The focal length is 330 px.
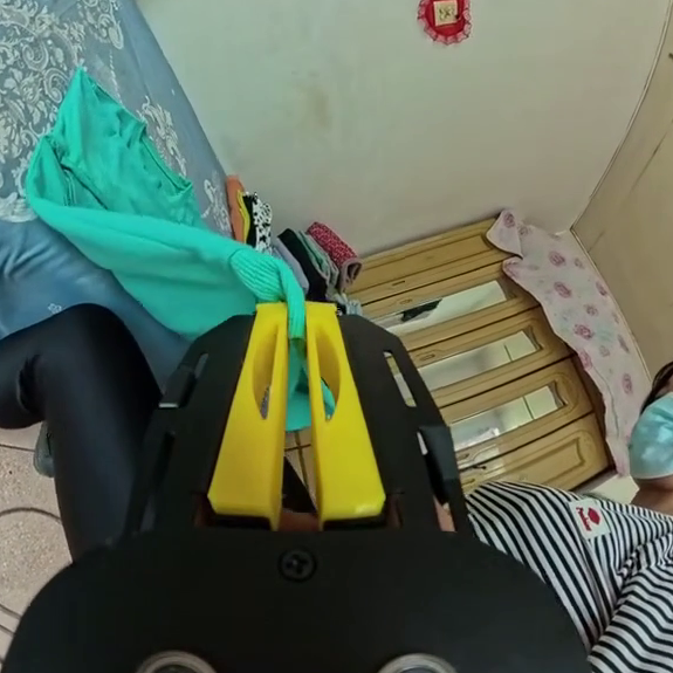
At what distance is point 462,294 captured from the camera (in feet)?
7.201

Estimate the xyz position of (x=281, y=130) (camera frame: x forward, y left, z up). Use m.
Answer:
(1.308, 0.234, 0.943)

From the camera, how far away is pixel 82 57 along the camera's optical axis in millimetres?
370

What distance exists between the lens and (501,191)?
2.107m

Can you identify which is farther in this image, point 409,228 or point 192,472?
point 409,228

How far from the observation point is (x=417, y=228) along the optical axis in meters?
2.295

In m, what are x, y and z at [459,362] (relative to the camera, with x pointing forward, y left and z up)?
(2.062, -0.798, -0.170)

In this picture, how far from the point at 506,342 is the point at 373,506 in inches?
89.53

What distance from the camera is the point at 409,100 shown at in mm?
1315

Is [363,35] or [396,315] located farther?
[396,315]

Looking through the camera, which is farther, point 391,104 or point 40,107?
point 391,104

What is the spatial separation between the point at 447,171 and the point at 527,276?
90.6 cm

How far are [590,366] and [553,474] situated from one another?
2.249 feet

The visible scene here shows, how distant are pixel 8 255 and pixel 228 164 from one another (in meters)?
1.351

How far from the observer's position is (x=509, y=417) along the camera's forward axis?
1.885 m

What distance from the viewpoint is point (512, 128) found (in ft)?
5.165

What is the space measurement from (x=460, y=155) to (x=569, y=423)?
5.833 ft

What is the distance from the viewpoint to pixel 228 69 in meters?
0.968

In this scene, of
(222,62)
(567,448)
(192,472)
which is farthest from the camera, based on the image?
(567,448)

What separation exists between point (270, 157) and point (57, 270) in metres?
1.357

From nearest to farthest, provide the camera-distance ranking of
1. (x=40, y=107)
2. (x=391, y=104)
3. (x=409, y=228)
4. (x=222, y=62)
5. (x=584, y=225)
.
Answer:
(x=40, y=107), (x=222, y=62), (x=391, y=104), (x=409, y=228), (x=584, y=225)

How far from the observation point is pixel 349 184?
174.3cm

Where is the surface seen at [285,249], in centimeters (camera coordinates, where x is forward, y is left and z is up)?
(173.4, 27.8, 47.3)
